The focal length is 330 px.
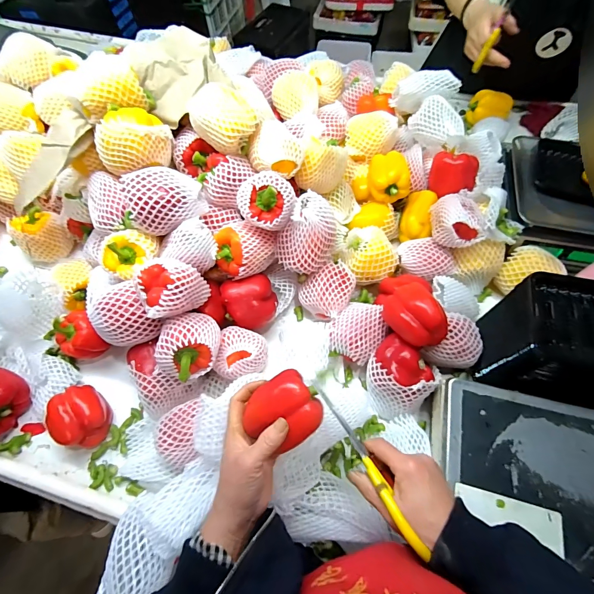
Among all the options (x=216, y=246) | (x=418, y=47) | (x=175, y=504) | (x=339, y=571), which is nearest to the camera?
(x=339, y=571)

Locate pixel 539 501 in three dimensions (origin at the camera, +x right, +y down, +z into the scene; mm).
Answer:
(305, 257, 411)

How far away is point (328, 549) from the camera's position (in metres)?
0.453

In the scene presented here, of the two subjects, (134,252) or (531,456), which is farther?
(134,252)

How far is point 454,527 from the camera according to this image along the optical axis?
32.8 centimetres

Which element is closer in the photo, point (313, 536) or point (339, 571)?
point (339, 571)

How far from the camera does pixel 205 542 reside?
0.328m

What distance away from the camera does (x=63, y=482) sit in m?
0.515

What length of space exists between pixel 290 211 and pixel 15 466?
597 mm

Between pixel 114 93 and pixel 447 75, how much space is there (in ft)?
1.984

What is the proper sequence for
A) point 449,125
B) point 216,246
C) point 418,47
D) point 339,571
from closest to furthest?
point 339,571 → point 216,246 → point 449,125 → point 418,47

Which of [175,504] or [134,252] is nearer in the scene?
[175,504]

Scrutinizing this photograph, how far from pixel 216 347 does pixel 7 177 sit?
571mm

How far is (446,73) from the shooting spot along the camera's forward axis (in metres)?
0.634

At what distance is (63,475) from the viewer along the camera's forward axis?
522 mm

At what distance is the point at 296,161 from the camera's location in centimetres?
54.6

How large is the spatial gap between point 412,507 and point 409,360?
0.706 feet

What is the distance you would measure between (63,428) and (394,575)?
487 mm

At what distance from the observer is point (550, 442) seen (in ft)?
1.440

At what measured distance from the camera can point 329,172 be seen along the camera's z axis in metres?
0.599

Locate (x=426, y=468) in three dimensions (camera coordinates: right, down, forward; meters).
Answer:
(0.139, 0.185, 0.352)

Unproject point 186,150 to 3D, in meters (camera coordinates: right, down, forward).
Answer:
(-0.194, -0.258, 0.574)

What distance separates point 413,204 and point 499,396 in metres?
0.387
